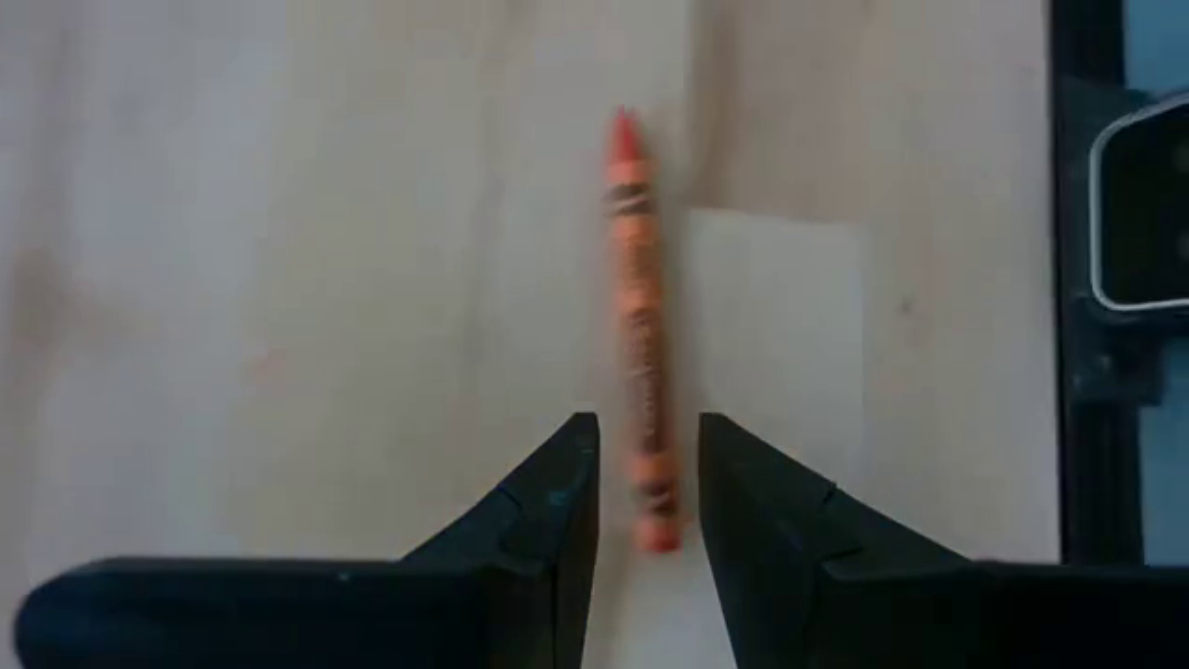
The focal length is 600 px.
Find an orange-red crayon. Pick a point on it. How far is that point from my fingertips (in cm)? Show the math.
Where the fingertips would meet: pixel (654, 444), depth ~ 11.0 cm
Orange-red crayon: pixel (638, 318), depth ~ 12.4 cm
Ahead = object depth - fingertip depth = 12.4 - 11.0 = 1.4 cm
Right of the fingertips ~ -0.2 cm
Down from the fingertips ~ -2.3 cm
Total distance = sqrt(ahead**2 + right**2 + down**2) = sqrt(1.4**2 + (-0.2)**2 + (-2.3)**2) = 2.7 cm
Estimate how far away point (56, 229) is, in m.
0.113
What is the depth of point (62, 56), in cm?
11.6
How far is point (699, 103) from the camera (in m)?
0.135
